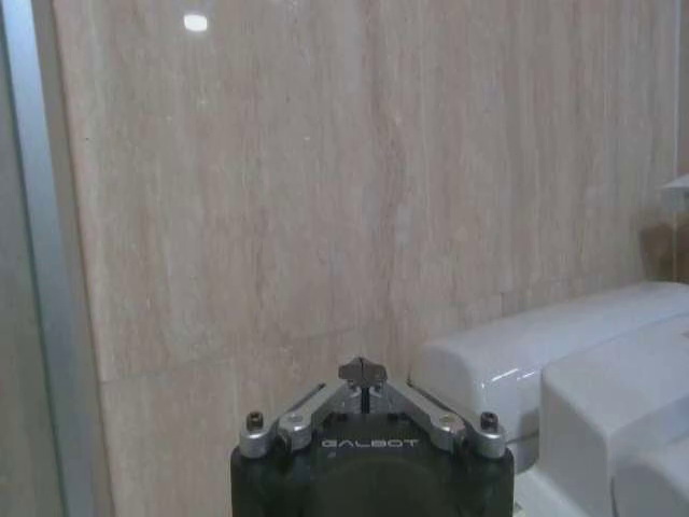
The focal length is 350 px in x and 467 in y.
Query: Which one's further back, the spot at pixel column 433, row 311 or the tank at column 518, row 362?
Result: the spot at pixel column 433, row 311
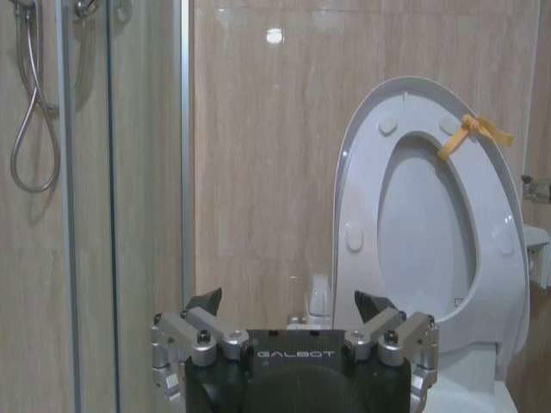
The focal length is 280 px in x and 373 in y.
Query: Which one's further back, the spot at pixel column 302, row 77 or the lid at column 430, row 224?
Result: the spot at pixel column 302, row 77
